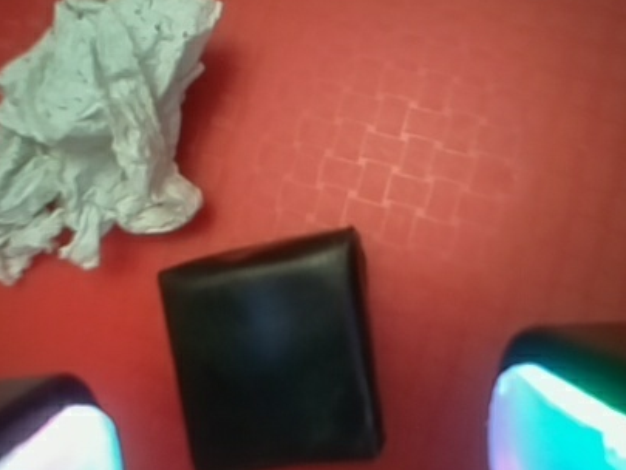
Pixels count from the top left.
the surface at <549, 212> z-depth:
11.8 centimetres.
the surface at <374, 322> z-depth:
12.3 centimetres.
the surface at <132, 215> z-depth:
12.3 centimetres.
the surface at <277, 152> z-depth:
12.8 centimetres.
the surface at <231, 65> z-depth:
13.0 centimetres.
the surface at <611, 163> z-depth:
11.6 centimetres.
